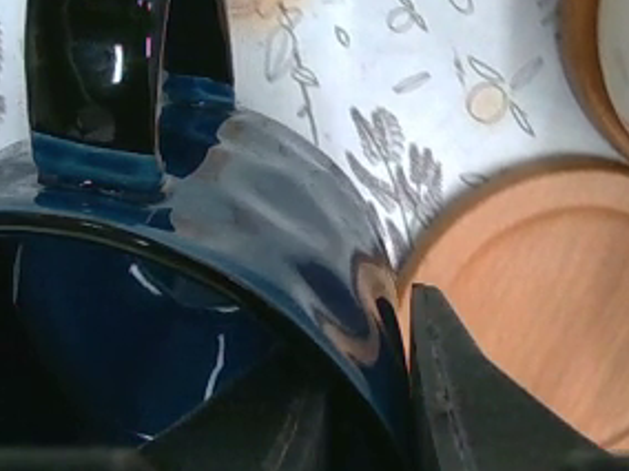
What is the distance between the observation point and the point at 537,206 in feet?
0.661

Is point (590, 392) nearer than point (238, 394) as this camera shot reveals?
No

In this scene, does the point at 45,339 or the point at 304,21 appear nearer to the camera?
the point at 45,339

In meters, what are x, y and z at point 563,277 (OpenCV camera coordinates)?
(0.061, 0.010, 0.209)

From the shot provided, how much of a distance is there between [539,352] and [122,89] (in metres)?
0.149

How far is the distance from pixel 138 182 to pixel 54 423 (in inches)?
3.08

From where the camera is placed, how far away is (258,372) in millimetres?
104

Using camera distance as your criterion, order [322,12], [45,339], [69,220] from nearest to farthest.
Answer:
1. [69,220]
2. [45,339]
3. [322,12]

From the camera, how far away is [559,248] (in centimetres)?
20.6

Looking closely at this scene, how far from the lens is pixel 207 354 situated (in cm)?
15.3

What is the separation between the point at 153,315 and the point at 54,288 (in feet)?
0.060

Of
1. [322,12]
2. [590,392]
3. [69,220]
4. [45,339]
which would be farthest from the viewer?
[590,392]

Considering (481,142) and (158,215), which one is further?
(481,142)

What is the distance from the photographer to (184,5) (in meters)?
0.132

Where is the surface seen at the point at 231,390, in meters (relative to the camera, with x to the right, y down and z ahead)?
(-0.009, 0.017, 0.098)

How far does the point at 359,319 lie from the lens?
116 mm

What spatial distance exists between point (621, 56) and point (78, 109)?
117mm

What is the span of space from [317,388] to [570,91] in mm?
128

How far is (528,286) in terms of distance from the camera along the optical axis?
0.209 meters

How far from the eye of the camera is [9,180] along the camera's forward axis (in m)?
0.105

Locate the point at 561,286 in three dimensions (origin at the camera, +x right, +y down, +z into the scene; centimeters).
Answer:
(6.1, 1.2, 21.0)

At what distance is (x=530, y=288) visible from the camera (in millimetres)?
209

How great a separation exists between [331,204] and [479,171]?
7.6 centimetres
